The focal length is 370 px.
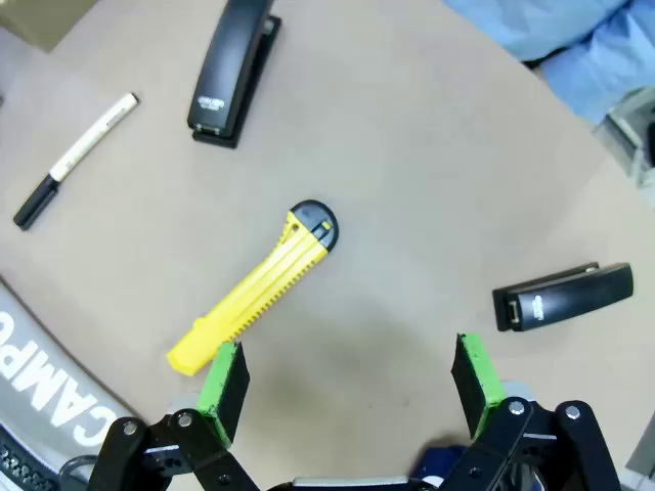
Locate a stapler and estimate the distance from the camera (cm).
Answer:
(234, 72), 21.2 cm

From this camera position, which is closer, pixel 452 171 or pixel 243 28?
pixel 243 28

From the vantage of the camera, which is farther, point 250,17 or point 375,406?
point 375,406

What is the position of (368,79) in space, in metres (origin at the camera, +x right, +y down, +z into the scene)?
(0.033, -0.135, 0.267)

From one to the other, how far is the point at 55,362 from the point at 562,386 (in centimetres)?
40.9

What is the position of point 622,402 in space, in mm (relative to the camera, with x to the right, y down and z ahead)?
(298, 151, 266)

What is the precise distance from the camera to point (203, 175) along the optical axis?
0.806 feet

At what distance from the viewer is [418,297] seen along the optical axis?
254 millimetres

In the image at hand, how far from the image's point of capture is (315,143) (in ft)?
0.842

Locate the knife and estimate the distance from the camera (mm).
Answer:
[256,289], 231 mm

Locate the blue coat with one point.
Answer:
[573,41]

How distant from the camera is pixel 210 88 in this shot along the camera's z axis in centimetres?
21.3

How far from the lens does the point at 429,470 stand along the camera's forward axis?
22.9cm

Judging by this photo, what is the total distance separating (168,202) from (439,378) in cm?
22.9

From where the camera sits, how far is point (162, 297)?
0.235 m

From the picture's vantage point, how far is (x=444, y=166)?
266 millimetres

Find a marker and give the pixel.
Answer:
(77, 159)

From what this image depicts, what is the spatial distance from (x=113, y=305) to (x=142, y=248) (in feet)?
0.152

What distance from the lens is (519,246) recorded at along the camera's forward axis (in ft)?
0.877

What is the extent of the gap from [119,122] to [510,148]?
31.3 centimetres

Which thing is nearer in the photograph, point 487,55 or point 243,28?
point 243,28
